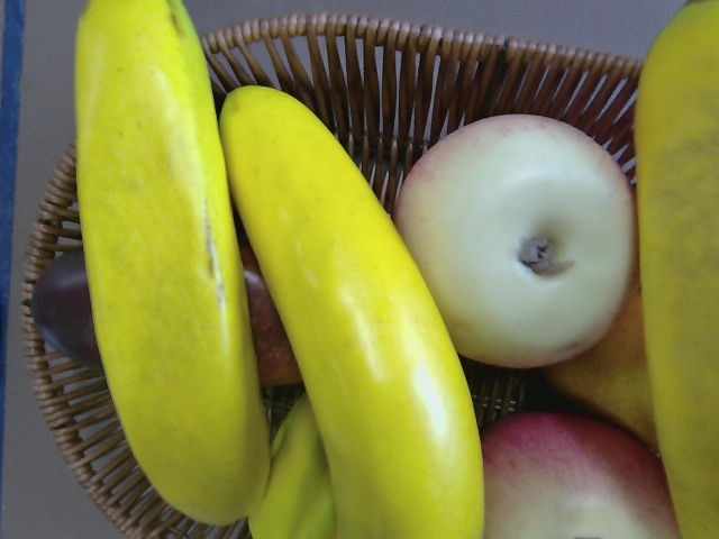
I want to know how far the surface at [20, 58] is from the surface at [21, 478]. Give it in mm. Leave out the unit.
205
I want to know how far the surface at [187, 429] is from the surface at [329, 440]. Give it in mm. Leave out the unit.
39
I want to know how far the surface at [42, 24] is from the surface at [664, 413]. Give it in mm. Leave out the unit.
275
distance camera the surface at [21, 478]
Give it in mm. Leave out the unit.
264
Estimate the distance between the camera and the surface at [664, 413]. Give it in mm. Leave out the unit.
130
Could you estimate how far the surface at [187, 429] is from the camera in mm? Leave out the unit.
142
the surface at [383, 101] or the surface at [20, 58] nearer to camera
surface at [383, 101]
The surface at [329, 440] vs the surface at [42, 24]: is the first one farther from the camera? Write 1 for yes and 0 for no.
0
